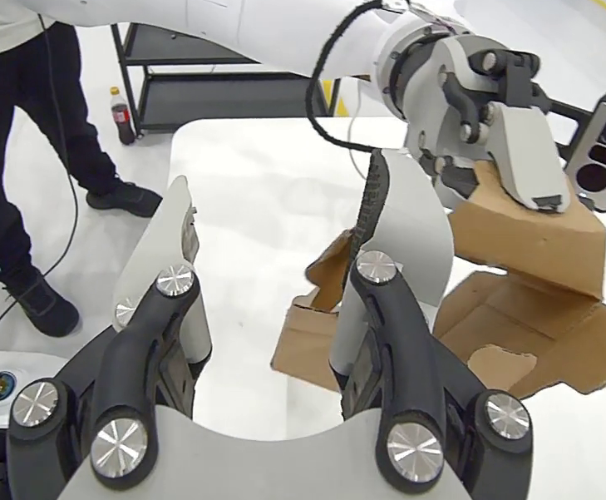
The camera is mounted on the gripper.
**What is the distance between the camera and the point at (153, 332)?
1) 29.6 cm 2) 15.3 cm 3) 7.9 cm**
3)

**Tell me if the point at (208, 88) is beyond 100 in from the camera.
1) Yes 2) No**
2)

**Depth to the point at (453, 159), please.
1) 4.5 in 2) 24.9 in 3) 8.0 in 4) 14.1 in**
3)

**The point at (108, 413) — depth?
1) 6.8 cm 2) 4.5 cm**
1)

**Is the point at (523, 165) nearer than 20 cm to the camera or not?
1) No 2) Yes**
2)

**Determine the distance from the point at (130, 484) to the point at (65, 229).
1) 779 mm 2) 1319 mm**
2)

